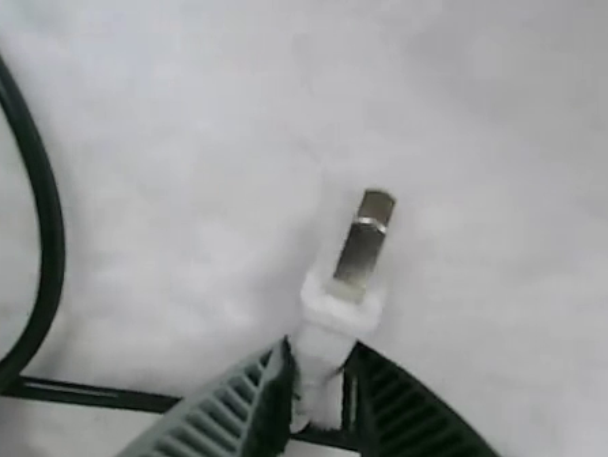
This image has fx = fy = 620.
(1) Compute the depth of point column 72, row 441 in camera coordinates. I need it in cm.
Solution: 13.9 cm.
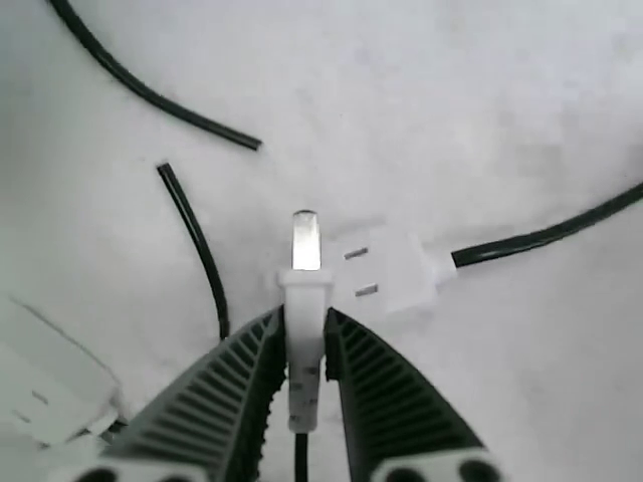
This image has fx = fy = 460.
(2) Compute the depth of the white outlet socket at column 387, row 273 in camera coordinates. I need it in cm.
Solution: 13.9 cm.
